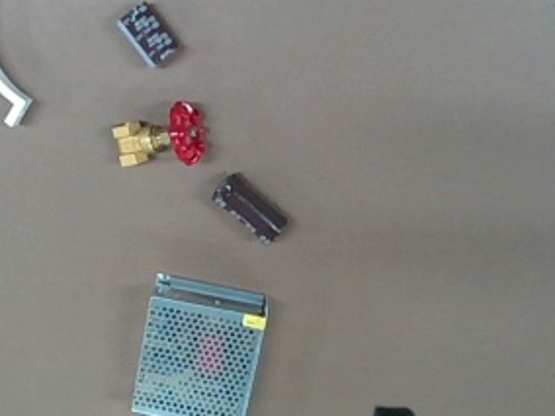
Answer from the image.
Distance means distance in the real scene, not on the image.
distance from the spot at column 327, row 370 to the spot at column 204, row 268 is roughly 0.144 meters
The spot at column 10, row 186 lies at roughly 0.643 meters from the camera.
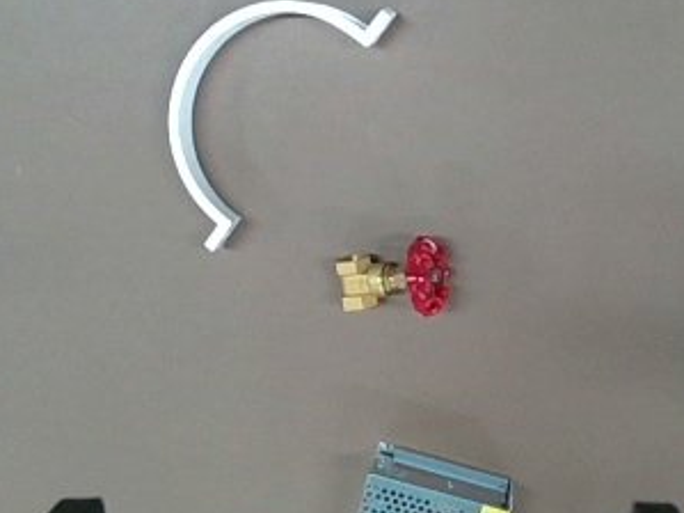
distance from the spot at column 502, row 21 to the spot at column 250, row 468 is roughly 0.364 meters
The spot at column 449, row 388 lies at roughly 0.622 meters from the camera.
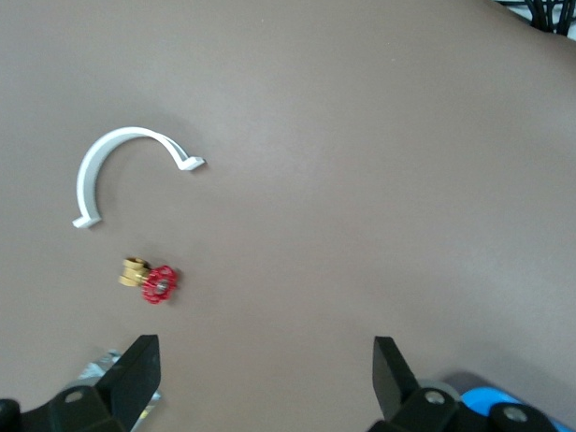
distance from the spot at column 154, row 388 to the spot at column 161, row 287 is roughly 0.341 meters
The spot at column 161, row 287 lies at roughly 0.466 meters from the camera.
